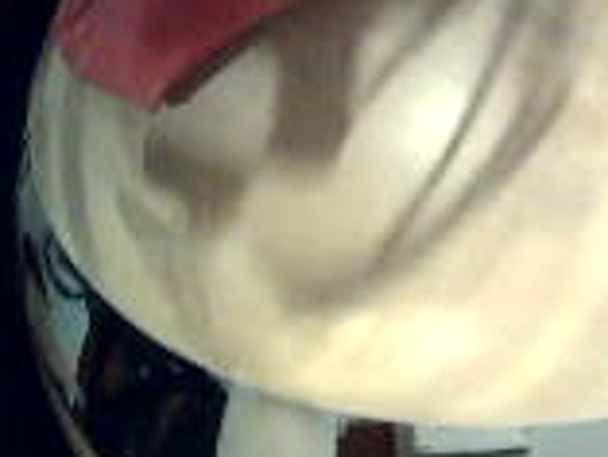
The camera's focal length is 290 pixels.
From the camera's point of view, which is nearer: the spot at (489,63) or the spot at (458,226)? Format: JSON -> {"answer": "spot at (489,63)"}
Tell me how far into the scene the spot at (551,389) sits, measured from the camera. Give it in millimetres. Format: JSON -> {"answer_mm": 149}
distance the spot at (350,400) and the spot at (315,199)
Give it in millimetres. Format: JSON -> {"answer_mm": 147}
Guess how far the spot at (369,94) is from the lens. Give it in millimetres. Format: JSON -> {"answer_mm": 90}
What's the depth to the spot at (327,17)? Give it in millimetres. Format: JSON -> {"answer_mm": 84}
Find the depth of the spot at (315,199). Give it in millimetres. Format: JSON -> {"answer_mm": 117}
What distance is the spot at (350,400) from the camera at? Give it in millimetres. Format: JSON -> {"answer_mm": 196}
How much distance lies between the spot at (551,389) and the spot at (369,94), point to point? Give it in millimetres. Format: JSON -> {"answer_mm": 229}
